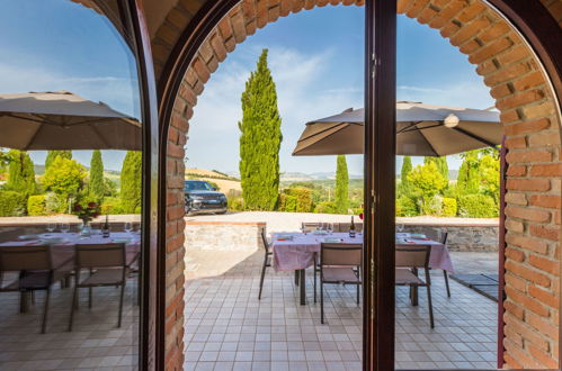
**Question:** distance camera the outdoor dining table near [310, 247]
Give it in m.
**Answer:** Estimated at 4.43 m.

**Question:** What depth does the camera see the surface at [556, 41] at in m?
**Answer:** About 2.13 m from the camera.

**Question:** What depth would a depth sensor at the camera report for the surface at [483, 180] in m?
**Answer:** Its depth is about 3.11 m.

